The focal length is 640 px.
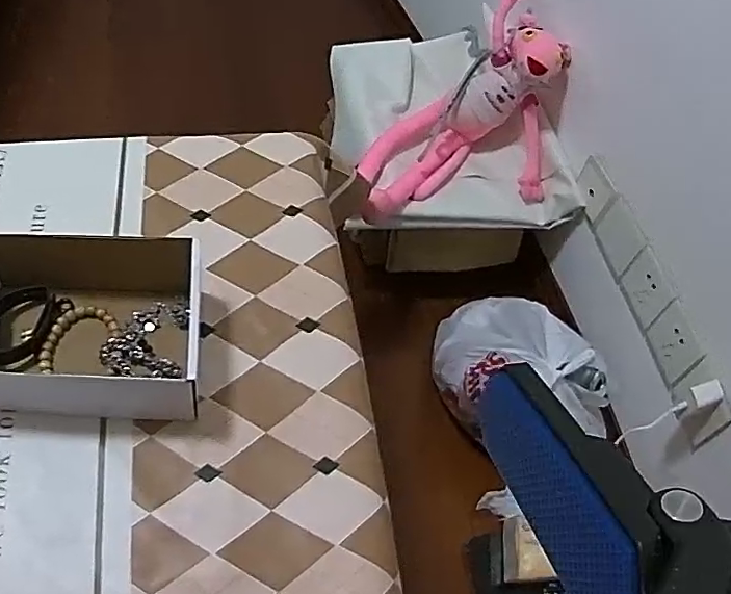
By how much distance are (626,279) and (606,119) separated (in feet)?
0.737

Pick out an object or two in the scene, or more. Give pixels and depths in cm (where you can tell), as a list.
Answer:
- open cardboard box (70, 393): 39.7 cm
- silver chain (137, 343)
- checkered tablecloth (252, 518): 42.0 cm
- wooden bead bracelet (75, 336)
- black bracelet (12, 326)

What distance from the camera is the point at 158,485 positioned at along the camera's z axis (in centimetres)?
41.9

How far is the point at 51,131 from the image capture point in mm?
1182

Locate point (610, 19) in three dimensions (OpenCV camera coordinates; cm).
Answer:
(35.9, -35.8, 78.6)

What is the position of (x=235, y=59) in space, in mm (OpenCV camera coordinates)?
(-295, -553, 1408)

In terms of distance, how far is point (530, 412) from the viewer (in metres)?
0.105

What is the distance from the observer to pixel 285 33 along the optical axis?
149.5 centimetres

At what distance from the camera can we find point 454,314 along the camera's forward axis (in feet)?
3.277

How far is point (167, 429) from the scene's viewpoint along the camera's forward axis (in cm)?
44.3

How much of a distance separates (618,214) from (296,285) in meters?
0.548

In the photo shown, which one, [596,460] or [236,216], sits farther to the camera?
[236,216]

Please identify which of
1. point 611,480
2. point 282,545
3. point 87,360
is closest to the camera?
point 611,480

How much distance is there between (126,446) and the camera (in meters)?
0.429

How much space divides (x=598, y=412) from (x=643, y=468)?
11.4 centimetres

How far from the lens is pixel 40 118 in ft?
3.924

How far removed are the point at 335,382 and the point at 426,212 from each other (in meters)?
0.496

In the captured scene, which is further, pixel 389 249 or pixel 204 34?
pixel 204 34
